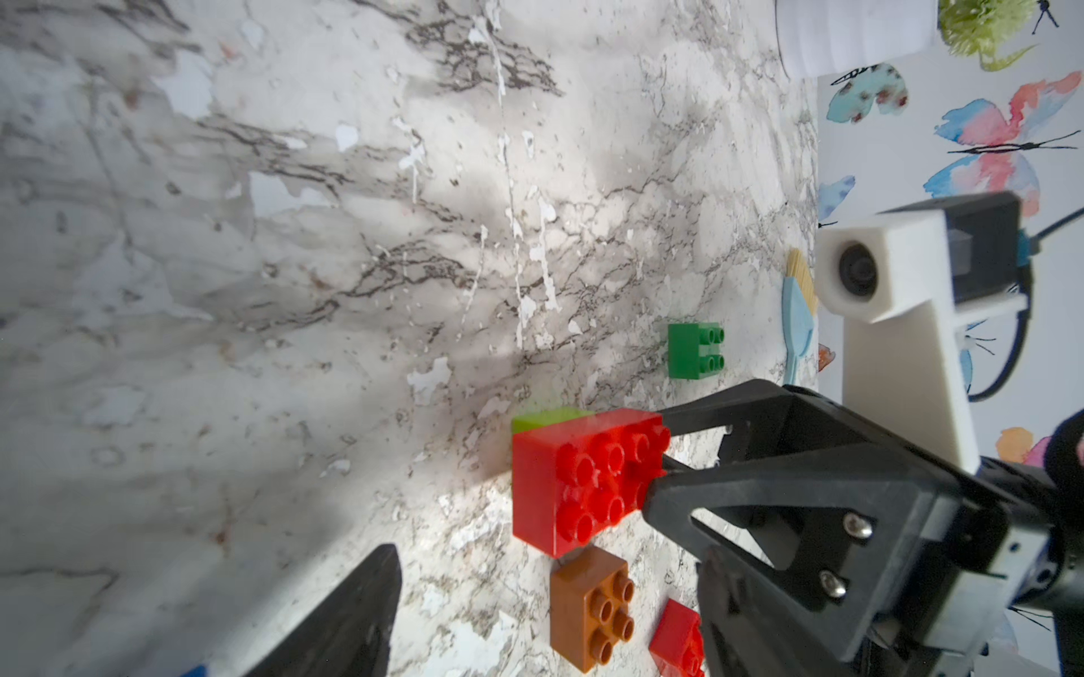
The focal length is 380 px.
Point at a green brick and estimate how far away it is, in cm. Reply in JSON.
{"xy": [694, 342], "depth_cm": 22.4}
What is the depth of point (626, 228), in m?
0.200
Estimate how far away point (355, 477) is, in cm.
10.7
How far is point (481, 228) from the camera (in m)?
0.135
